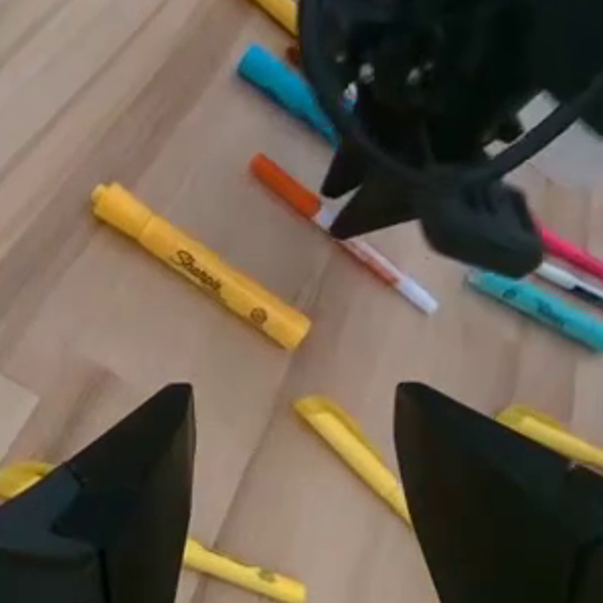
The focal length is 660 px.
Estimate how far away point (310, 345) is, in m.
0.338
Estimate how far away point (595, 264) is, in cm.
47.1
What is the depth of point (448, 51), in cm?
25.2
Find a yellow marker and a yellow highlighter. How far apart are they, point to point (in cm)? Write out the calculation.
Yellow marker: at (245, 298), depth ≈ 31.4 cm
Yellow highlighter: at (322, 411), depth ≈ 31.1 cm
Offset across the image ≈ 6.5 cm
Depth offset = 31.4 − 31.1 = 0.3 cm
Total distance = √(offset across the image² + depth offset²) = √(6.5² + 0.3²) = 6.5 cm
